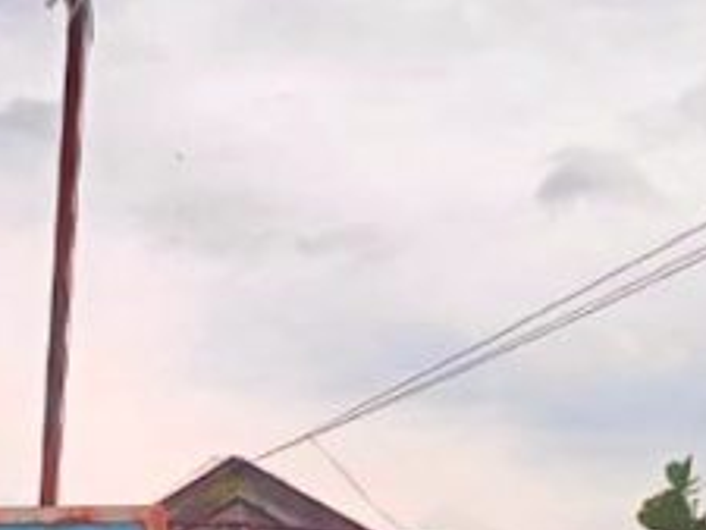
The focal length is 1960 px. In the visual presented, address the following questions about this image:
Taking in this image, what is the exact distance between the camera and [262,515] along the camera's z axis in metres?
8.79

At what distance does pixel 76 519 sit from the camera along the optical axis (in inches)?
134

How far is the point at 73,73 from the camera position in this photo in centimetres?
422

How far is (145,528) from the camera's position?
3402mm
